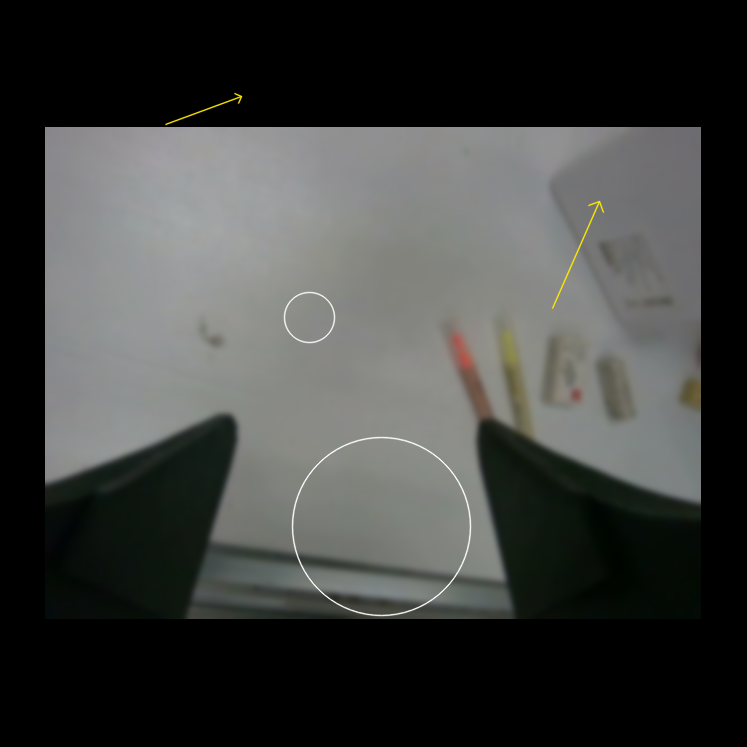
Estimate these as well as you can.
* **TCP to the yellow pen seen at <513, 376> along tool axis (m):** 0.123
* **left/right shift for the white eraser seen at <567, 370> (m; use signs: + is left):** -0.165
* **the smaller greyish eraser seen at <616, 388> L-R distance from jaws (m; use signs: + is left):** -0.214
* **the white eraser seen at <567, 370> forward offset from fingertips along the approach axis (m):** 0.128
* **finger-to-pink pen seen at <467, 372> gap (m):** 0.183
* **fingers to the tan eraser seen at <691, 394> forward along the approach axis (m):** 0.141
